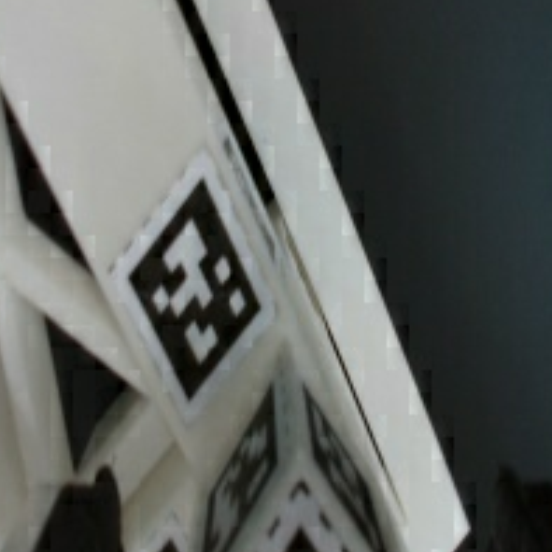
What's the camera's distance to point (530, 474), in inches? around 8.7 inches
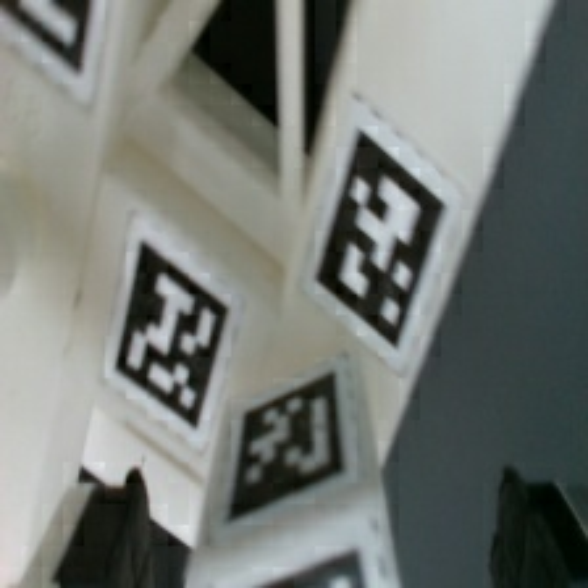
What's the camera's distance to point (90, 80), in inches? around 3.2 inches
